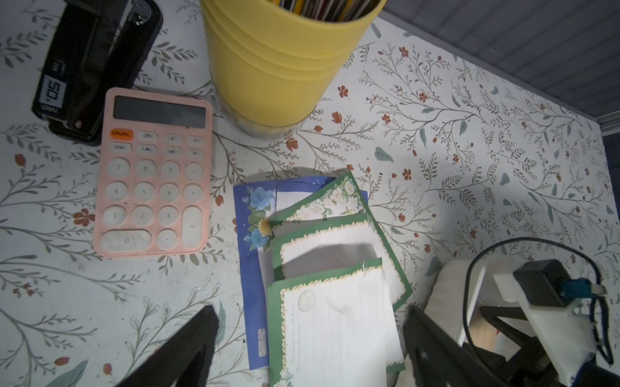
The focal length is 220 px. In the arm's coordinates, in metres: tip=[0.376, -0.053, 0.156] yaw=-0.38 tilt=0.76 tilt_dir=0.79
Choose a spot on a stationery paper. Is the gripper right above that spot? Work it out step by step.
Stationery paper: pixel (325, 308)
Going straight down, the gripper lands at: (264, 277)
Error right in the picture: about 0.059 m
Error up in the picture: about -0.028 m
Picture right, in the arm's axes = (cos(yaw), sin(yaw)) = (cos(-0.38), sin(-0.38)) = (0.929, -0.371)
Picture up, in the arm's axes = (-sin(yaw), cos(yaw)) = (0.371, 0.929)
Move = error right * picture right + error up * picture up = 0.059 * (0.929, -0.371) + (-0.028) * (0.371, 0.929) = (0.044, -0.048) m
Goal = tip + move = (0.376, -0.053) + (0.044, -0.048) = (0.420, -0.101) m
Distance to move = sqrt(0.044^2 + (-0.048)^2) = 0.065 m
Lined up (within 0.02 m)? 0.065 >= 0.02, so no
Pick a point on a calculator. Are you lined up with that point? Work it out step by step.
Calculator: pixel (153, 202)
Going straight down, the gripper lands at: (264, 277)
Error right in the picture: about -0.100 m
Error up in the picture: about 0.064 m
Picture right, in the arm's axes = (cos(yaw), sin(yaw)) = (cos(-0.38), sin(-0.38)) = (0.929, -0.371)
Picture up, in the arm's axes = (-sin(yaw), cos(yaw)) = (0.371, 0.929)
Move = error right * picture right + error up * picture up = -0.100 * (0.929, -0.371) + 0.064 * (0.371, 0.929) = (-0.069, 0.097) m
Goal = tip + move = (0.376, -0.053) + (-0.069, 0.097) = (0.307, 0.044) m
Distance to move = sqrt((-0.069)^2 + 0.097^2) = 0.119 m
Lined up (within 0.02 m)? 0.119 >= 0.02, so no
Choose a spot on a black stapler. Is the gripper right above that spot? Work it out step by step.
Black stapler: pixel (91, 63)
Going straight down, the gripper lands at: (264, 277)
Error right in the picture: about -0.146 m
Error up in the picture: about 0.161 m
Picture right, in the arm's axes = (cos(yaw), sin(yaw)) = (cos(-0.38), sin(-0.38)) = (0.929, -0.371)
Picture up, in the arm's axes = (-sin(yaw), cos(yaw)) = (0.371, 0.929)
Move = error right * picture right + error up * picture up = -0.146 * (0.929, -0.371) + 0.161 * (0.371, 0.929) = (-0.076, 0.204) m
Goal = tip + move = (0.376, -0.053) + (-0.076, 0.204) = (0.300, 0.151) m
Distance to move = sqrt((-0.076)^2 + 0.204^2) = 0.218 m
Lined up (within 0.02 m)? 0.218 >= 0.02, so no
